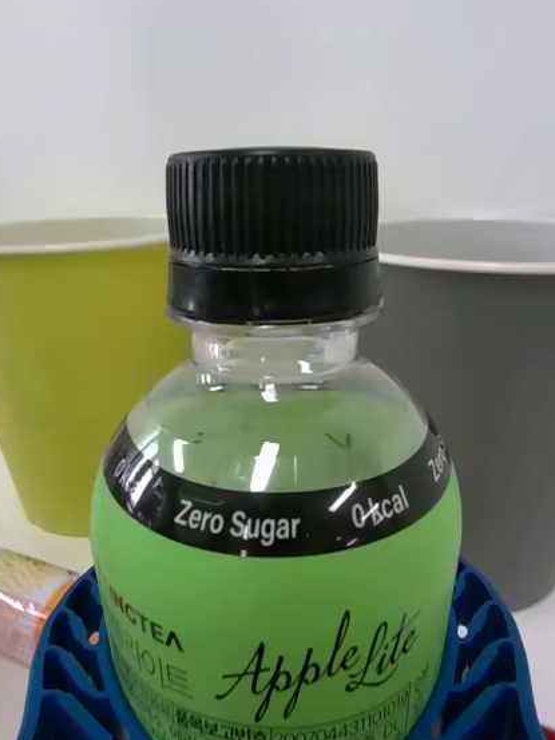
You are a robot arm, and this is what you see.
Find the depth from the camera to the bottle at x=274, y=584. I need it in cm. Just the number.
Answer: 7.5
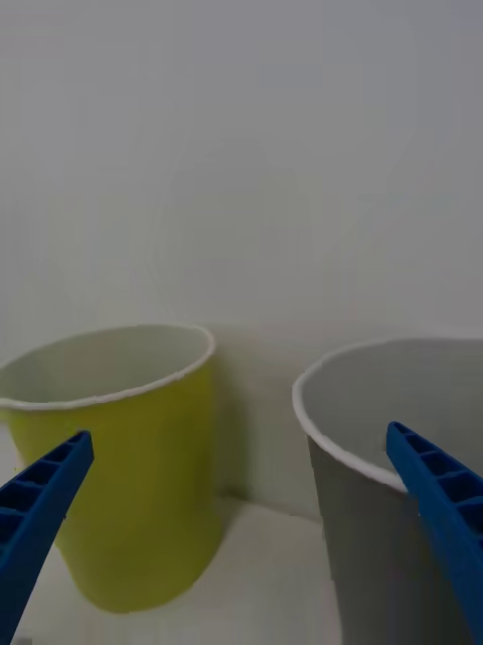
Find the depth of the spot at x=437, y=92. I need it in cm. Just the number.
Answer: 27.6
